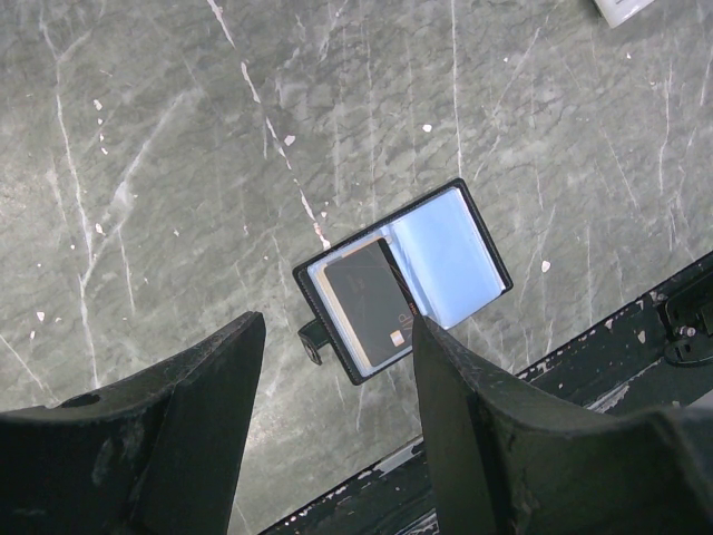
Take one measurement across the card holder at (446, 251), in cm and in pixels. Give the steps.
Physical size ≈ 15.3 cm
Opposite edges: (324, 327), (489, 236)
Size in pixels = sqrt((489 - 324)^2 + (327 - 236)^2) = 188 px
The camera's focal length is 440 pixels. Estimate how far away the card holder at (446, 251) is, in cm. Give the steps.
Depth = focal length * physical size / size in pixels = 440 * 15.3 / 188 = 35.8 cm
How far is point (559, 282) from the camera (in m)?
0.389
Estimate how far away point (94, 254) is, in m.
0.290
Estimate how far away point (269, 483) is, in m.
0.325
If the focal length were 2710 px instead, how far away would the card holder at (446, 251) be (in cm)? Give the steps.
Depth = focal length * physical size / size in pixels = 2710 * 15.3 / 188 = 220.5 cm
